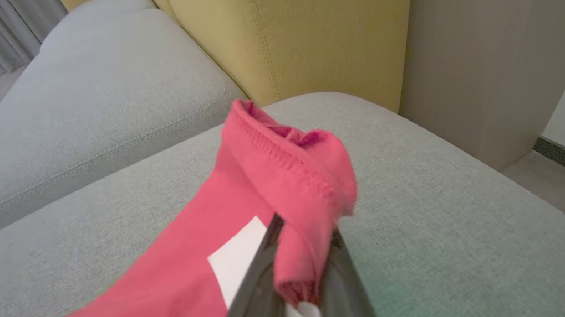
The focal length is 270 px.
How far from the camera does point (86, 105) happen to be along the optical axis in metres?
0.515

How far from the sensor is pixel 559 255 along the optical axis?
150 mm

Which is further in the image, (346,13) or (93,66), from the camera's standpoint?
(93,66)

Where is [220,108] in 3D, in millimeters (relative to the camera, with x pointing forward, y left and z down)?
(493, 107, -86)

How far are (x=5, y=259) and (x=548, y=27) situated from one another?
2.385 feet

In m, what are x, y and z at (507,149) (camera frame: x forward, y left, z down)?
(0.557, -0.486, -0.022)

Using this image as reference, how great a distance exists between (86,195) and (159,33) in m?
0.680

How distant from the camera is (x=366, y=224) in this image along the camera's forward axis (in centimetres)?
19.1

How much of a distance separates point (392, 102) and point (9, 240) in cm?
63.4

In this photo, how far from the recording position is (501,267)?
0.496ft

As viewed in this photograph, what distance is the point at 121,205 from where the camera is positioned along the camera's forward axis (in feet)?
0.872

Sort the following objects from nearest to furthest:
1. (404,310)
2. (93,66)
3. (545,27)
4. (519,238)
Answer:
(404,310) → (519,238) → (545,27) → (93,66)

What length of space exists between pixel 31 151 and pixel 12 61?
3261 millimetres

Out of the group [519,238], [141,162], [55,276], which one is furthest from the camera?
[141,162]

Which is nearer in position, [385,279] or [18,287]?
[385,279]

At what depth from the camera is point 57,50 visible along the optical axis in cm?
96.1

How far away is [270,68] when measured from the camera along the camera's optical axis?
1.510 ft

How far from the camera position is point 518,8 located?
0.359m

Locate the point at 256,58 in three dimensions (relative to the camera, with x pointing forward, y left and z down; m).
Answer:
(0.462, 0.041, -0.160)

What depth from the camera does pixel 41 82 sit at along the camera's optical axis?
0.689 meters

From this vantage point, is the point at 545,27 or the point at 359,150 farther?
the point at 545,27

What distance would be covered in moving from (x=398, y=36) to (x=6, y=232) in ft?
2.031

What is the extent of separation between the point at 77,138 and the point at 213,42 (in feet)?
1.095
